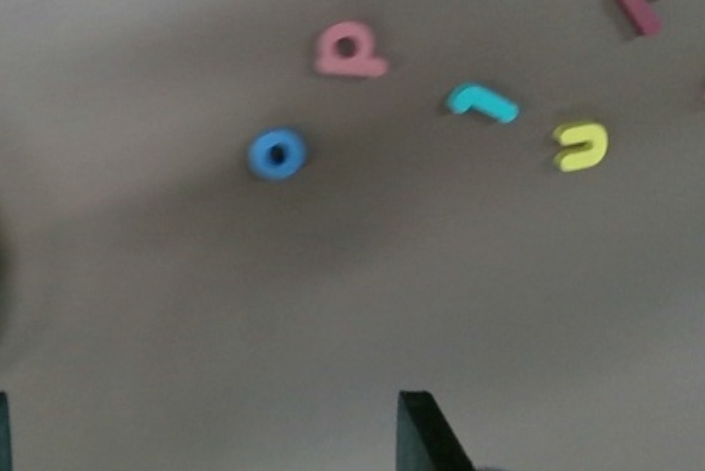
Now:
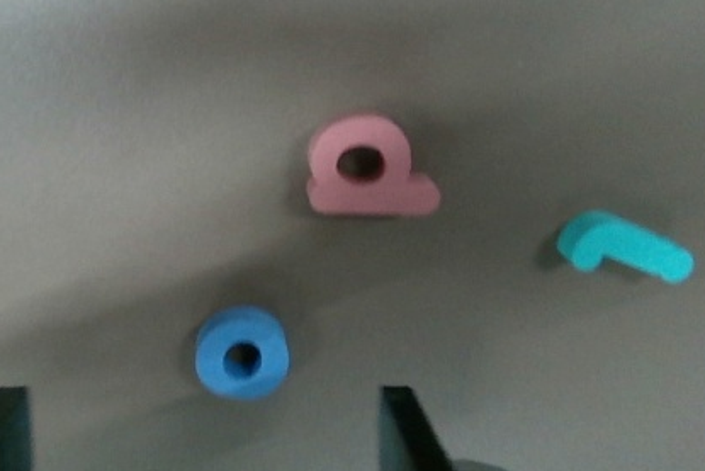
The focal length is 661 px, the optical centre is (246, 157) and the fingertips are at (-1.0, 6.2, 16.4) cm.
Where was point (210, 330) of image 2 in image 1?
[260, 139]
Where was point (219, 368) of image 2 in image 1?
[262, 162]
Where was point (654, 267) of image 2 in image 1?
[497, 113]
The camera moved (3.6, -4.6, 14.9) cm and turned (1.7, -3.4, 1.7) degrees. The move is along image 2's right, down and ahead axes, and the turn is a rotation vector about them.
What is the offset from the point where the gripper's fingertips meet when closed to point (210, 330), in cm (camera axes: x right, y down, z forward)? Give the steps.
In image 1: (260, 139)
Lens distortion: small
With the camera's turn undone = (260, 139) rotated by (-1.7, 3.4, -1.7) degrees = (299, 158)
Shift in y = 158 − 330 = -172 px
Pixels from centre = 158 − 157 = 1 px
Depth = (focal length × move down − pixels from centre × move ahead) / shift = (661 × (-4.6) − 1 × 14.9) / (-172) = (-3040.6 − 14.9) / (-172) = -3055.5 / (-172) = 17.8 cm
Right of the camera = (x − centre x) × depth / focal length = (210 − 246) × 17.8 / 661 = -1.0 cm
Down from the camera = (y − centre y) × depth / focal length = (330 − 157) × 17.8 / 661 = 4.7 cm
From the fingertips = (right, down, depth) − fingertips = (-1.0, 4.7, 17.8) − (-1.0, 6.2, 16.4) = (0.0, -1.5, 1.4) cm
Between the fingers? maybe
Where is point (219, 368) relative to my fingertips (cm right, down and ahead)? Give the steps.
In image 1: (262, 162)
Lens distortion: small
With the camera's turn undone = (262, 162) rotated by (-1.7, 3.4, -1.7) degrees = (302, 181)
Shift in y = 181 − 368 = -187 px
Pixels from centre = 181 − 157 = 24 px
Depth = (focal length × move down − pixels from centre × move ahead) / shift = (661 × (-4.6) − 24 × 14.9) / (-187) = (-3040.6 − 357.6) / (-187) = -3398.2 / (-187) = 18.2 cm
Right of the camera = (x − centre x) × depth / focal length = (219 − 246) × 18.2 / 661 = -0.7 cm
Down from the camera = (y − centre y) × depth / focal length = (368 − 157) × 18.2 / 661 = 5.8 cm
From the fingertips = (right, down, depth) − fingertips = (-0.7, 5.8, 18.2) − (-1.0, 6.2, 16.4) = (0.3, -0.4, 1.8) cm
Between the fingers? no
